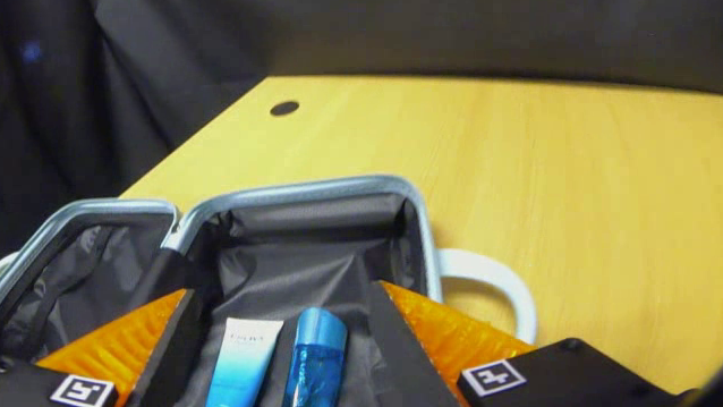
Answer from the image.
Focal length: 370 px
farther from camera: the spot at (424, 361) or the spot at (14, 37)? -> The spot at (14, 37).
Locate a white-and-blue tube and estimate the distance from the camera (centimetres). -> (238, 373), 25 cm
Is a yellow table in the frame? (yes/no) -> Yes.
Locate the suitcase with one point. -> (309, 187)
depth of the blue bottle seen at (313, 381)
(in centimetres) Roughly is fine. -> 24 cm.
